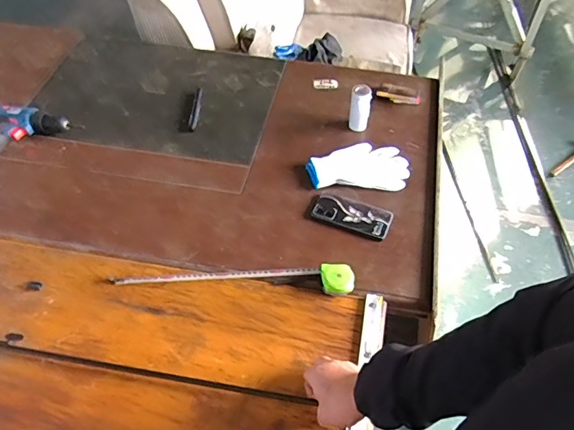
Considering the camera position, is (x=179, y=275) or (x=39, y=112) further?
(x=39, y=112)

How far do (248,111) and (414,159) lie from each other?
1.371 ft

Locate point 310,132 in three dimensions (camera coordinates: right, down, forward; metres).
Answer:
(0.057, -0.193, 1.096)

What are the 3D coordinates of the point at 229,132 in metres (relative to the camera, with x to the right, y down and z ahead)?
(-0.132, -0.192, 1.101)

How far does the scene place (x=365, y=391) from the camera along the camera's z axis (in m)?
0.556

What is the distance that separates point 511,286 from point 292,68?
115.1 centimetres

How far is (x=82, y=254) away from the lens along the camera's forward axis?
35.05 inches

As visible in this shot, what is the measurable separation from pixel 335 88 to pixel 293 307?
0.630 m

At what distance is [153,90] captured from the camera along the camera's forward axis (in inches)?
47.02

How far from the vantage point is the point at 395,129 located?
1.074 meters

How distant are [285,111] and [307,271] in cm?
47.3

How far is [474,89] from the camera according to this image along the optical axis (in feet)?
7.714

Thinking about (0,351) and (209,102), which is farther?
(209,102)

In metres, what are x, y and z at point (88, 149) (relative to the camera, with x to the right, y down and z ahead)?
(-0.438, -0.142, 1.071)

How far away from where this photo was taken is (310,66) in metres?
1.258

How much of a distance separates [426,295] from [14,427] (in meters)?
0.700

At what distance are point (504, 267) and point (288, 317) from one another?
1255mm

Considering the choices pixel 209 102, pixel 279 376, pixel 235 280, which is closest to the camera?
pixel 279 376

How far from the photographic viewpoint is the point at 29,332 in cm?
79.3

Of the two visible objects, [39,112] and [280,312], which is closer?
[280,312]

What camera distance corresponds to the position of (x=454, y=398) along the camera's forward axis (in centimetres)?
48.4

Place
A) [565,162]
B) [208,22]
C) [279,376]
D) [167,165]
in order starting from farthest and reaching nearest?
[565,162] > [208,22] > [167,165] > [279,376]

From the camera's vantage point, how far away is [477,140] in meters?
2.140
